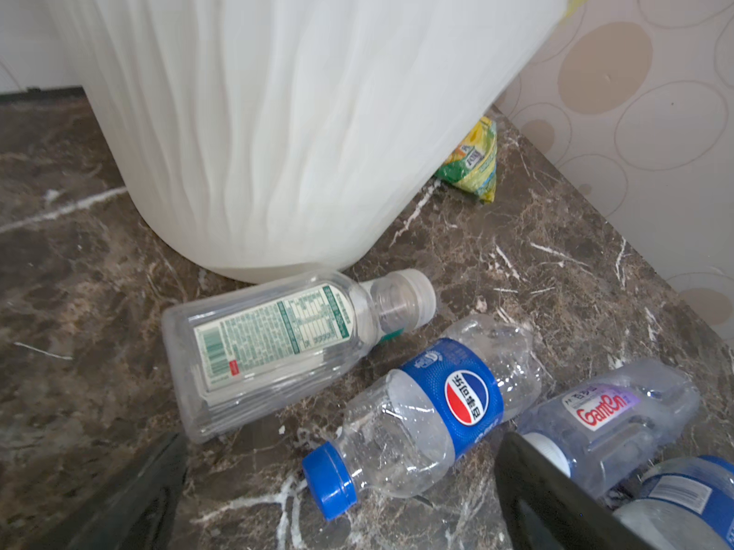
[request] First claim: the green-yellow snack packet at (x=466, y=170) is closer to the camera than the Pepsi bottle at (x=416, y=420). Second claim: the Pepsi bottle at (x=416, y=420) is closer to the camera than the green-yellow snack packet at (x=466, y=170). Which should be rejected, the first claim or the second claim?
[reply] The first claim.
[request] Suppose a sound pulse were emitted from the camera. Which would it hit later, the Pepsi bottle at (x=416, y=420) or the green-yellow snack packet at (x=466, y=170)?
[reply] The green-yellow snack packet.
